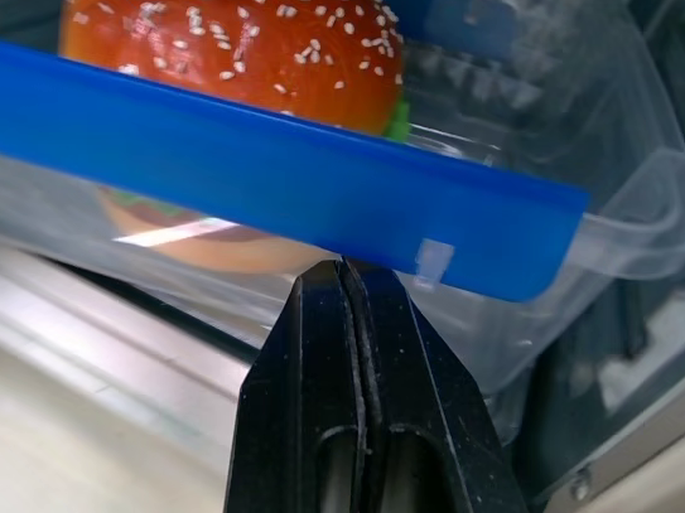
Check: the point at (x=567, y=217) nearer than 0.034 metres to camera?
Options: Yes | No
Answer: No
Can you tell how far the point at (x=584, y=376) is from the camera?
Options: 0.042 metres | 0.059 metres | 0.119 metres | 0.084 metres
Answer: 0.119 metres
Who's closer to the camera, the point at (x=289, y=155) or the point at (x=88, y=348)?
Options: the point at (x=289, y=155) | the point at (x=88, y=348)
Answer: the point at (x=289, y=155)
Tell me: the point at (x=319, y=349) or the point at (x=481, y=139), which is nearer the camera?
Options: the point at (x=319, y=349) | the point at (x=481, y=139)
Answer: the point at (x=319, y=349)
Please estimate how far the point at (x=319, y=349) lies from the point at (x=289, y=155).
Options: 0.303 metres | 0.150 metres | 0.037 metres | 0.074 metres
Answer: 0.037 metres
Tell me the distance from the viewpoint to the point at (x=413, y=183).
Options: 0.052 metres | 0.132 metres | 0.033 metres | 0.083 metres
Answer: 0.083 metres
